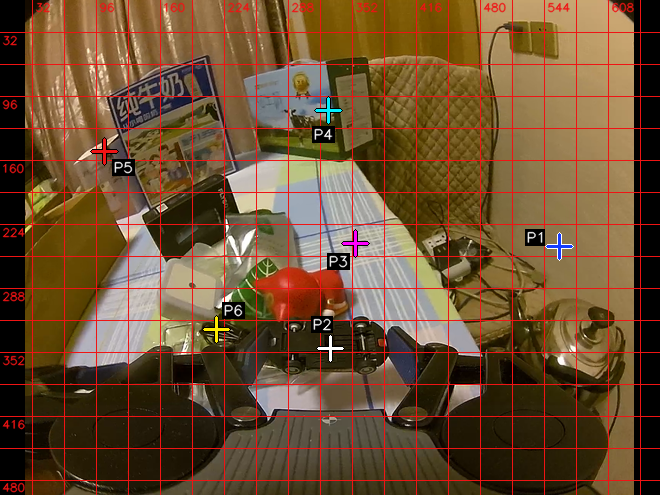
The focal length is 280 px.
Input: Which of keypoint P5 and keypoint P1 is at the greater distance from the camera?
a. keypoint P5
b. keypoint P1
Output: b. keypoint P1
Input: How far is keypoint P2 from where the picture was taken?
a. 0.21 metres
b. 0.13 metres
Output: b. 0.13 metres
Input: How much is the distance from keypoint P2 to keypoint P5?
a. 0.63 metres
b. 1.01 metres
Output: a. 0.63 metres
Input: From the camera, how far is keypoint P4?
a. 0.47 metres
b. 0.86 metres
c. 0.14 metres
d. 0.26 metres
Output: a. 0.47 metres
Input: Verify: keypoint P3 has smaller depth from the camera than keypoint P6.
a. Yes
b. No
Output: b. No
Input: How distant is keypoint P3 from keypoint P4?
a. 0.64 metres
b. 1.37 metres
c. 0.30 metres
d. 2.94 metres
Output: c. 0.30 metres
